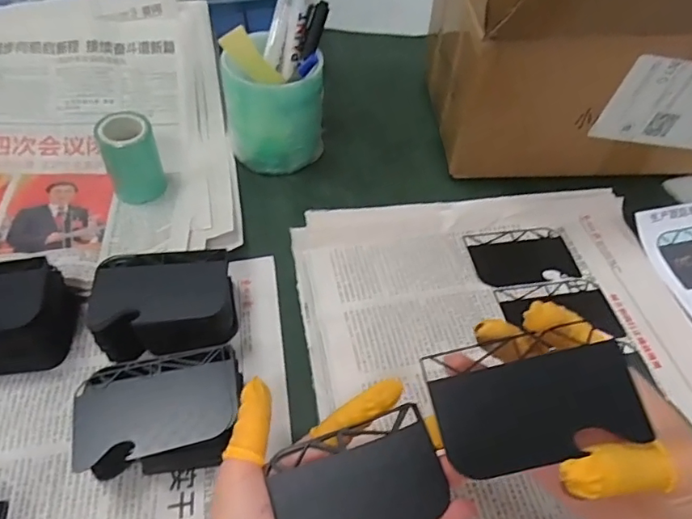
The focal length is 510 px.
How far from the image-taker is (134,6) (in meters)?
0.46

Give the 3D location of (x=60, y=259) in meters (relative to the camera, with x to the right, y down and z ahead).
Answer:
(-0.205, 0.000, 0.364)

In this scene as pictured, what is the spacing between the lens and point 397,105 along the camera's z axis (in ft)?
1.79

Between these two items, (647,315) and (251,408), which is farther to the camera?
(647,315)

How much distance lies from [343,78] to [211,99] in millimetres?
173

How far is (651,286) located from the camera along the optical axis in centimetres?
40.1

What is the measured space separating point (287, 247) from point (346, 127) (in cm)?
17.7

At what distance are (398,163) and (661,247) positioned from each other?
9.33 inches

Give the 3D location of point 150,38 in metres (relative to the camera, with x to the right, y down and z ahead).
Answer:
(-0.177, -0.200, 0.459)

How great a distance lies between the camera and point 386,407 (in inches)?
10.74

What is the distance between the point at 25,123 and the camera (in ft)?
1.43

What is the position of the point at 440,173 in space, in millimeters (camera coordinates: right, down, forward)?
(89, -81, 475)

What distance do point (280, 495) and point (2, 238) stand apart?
0.955 ft

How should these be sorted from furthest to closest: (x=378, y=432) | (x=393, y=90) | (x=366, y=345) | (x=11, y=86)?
(x=393, y=90), (x=11, y=86), (x=366, y=345), (x=378, y=432)

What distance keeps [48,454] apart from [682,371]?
1.387ft

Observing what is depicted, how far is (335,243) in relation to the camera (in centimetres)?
41.0

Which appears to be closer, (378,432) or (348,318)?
(378,432)

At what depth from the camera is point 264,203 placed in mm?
445

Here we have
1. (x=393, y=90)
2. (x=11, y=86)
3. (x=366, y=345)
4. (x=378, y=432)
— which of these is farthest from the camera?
(x=393, y=90)

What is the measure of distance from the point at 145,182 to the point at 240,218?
0.08 meters

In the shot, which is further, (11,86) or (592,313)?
(11,86)

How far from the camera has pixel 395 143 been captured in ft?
1.67

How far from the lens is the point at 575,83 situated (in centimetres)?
40.3
